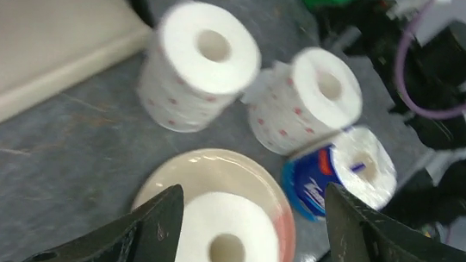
Input: What is the forward (approach-axis) distance from the jaw tips to the roll at (203, 54)?
Output: 22.5 centimeters.
Input: Where does the roll at (203, 54) sit, left or right, with respect to the gripper?
Output: Left.
